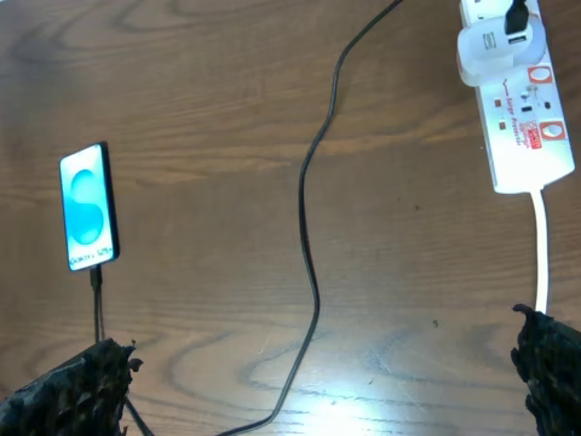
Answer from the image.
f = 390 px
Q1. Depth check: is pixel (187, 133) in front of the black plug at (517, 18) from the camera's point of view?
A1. No.

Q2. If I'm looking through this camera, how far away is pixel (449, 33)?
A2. Approximately 0.402 m.

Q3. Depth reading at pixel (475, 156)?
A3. Approximately 0.376 m.

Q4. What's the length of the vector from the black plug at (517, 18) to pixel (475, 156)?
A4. Approximately 0.122 m.

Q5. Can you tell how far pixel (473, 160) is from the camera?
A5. Approximately 0.376 m.

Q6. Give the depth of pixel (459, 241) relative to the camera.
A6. Approximately 0.369 m.

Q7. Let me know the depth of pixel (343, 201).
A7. Approximately 0.413 m.

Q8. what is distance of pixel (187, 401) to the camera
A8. Approximately 0.440 m.

